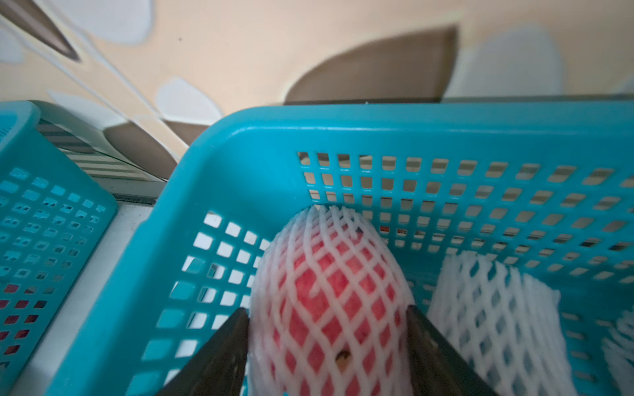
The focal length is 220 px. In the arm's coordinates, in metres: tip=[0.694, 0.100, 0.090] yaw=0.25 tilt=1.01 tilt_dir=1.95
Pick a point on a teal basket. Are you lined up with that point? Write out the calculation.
Teal basket: at (342, 130)
Spot straight below the gripper: (323, 320)
Error right in the image ~ 0.016 m
Error up in the image ~ 0.064 m
Image right, in the arm's axes = (cos(yaw), sin(yaw)) = (cos(0.25), sin(0.25)) = (0.969, 0.247)
Image up, in the arm's axes = (-sin(yaw), cos(yaw)) = (-0.247, 0.969)
Move = error right * image right + error up * image up = 0.016 * (0.969, 0.247) + 0.064 * (-0.247, 0.969) = (0.000, 0.066) m
New position = tip + move = (0.694, 0.100) + (0.000, 0.066) = (0.694, 0.166) m
Distance to move = sqrt(0.000**2 + 0.066**2) = 0.066 m
Lined up (within 0.02 m)? 0.066 >= 0.02, so no
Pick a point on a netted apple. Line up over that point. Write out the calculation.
Netted apple: at (329, 274)
Spot straight below the gripper: (323, 320)
Error right in the image ~ 0.005 m
Error up in the image ~ 0.015 m
Image right, in the arm's axes = (cos(yaw), sin(yaw)) = (cos(0.25), sin(0.25)) = (0.969, 0.247)
Image up, in the arm's axes = (-sin(yaw), cos(yaw)) = (-0.247, 0.969)
Move = error right * image right + error up * image up = 0.005 * (0.969, 0.247) + 0.015 * (-0.247, 0.969) = (0.001, 0.016) m
New position = tip + move = (0.694, 0.100) + (0.001, 0.016) = (0.695, 0.116) m
Distance to move = sqrt(0.001**2 + 0.016**2) = 0.016 m
Lined up to begin with (within 0.02 m)? 0.016 < 0.02, so yes
